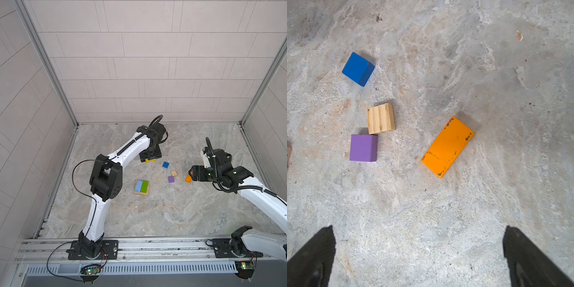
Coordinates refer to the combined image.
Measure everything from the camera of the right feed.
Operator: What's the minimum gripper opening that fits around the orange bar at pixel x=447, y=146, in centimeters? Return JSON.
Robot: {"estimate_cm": 2.8}
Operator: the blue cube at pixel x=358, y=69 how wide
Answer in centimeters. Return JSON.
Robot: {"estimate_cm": 3.4}
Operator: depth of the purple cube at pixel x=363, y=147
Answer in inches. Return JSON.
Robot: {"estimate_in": 9.5}
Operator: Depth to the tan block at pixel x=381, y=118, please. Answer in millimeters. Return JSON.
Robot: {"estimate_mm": 242}
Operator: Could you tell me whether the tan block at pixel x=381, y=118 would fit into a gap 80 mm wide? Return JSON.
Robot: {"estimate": true}
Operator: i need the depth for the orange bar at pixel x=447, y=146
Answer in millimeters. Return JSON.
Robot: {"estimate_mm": 216}
